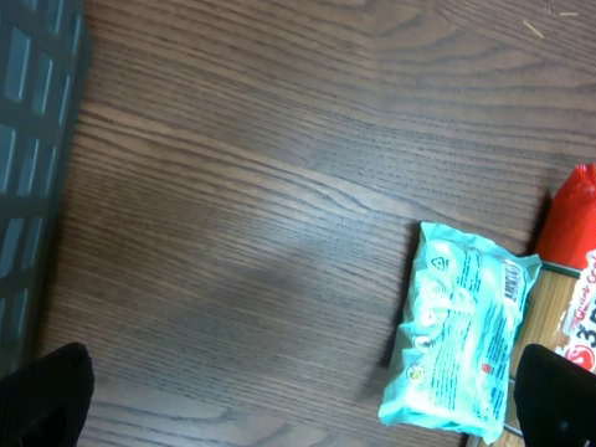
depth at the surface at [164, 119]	257 mm
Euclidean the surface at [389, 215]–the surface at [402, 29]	126 mm
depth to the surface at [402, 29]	271 mm
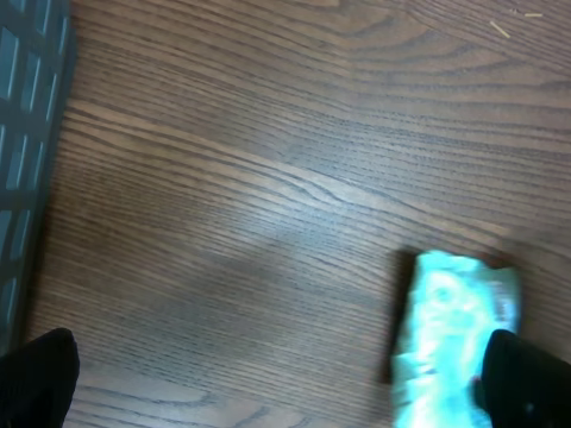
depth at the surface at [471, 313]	250 mm
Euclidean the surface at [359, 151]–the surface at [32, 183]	208 mm
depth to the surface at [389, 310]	275 mm
